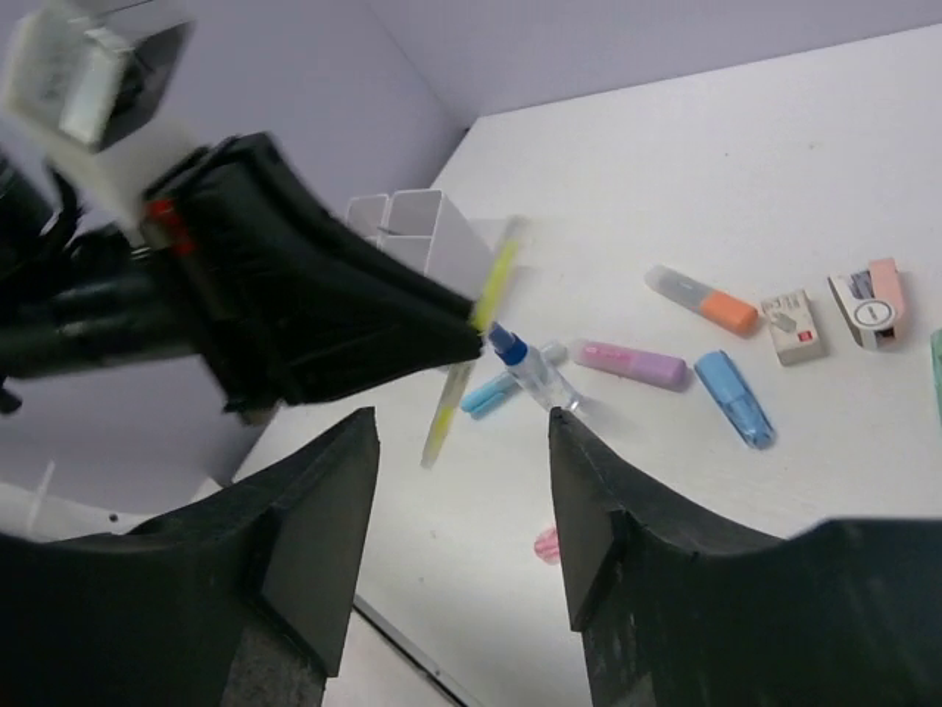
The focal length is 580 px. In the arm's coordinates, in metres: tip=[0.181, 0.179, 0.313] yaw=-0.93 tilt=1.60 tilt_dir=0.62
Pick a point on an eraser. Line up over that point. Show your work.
Eraser: at (797, 339)
Spot straight below the gripper: (777, 668)
Error right in the picture ≈ 0.085 m
Error up in the picture ≈ 0.199 m
Picture right, in the arm's axes = (cos(yaw), sin(yaw)) = (cos(-0.93), sin(-0.93)) = (0.598, -0.802)
Picture up, in the arm's axes = (-sin(yaw), cos(yaw)) = (0.802, 0.598)
Move = error right × picture right + error up × picture up = 0.085 × (0.598, -0.802) + 0.199 × (0.802, 0.598) = (0.210, 0.051) m
New position = tip + move = (0.181, 0.179) + (0.210, 0.051) = (0.391, 0.230) m
Length of the move = √(0.210² + 0.051²) = 0.216 m
Lined up to begin with (within 0.02 m)? 0.216 ≥ 0.02, so no
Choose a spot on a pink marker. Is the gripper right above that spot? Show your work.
Pink marker: at (655, 368)
Spot straight below the gripper: (777, 668)
Error right in the picture ≈ -0.020 m
Error up in the picture ≈ 0.219 m
Picture right, in the arm's axes = (cos(yaw), sin(yaw)) = (cos(-0.93), sin(-0.93)) = (0.598, -0.802)
Picture up, in the arm's axes = (-sin(yaw), cos(yaw)) = (0.802, 0.598)
Move = error right × picture right + error up × picture up = -0.020 × (0.598, -0.802) + 0.219 × (0.802, 0.598) = (0.164, 0.147) m
New position = tip + move = (0.181, 0.179) + (0.164, 0.147) = (0.345, 0.326) m
Length of the move = √(0.164² + 0.147²) = 0.220 m
Lined up (within 0.02 m)? 0.220 ≥ 0.02, so no
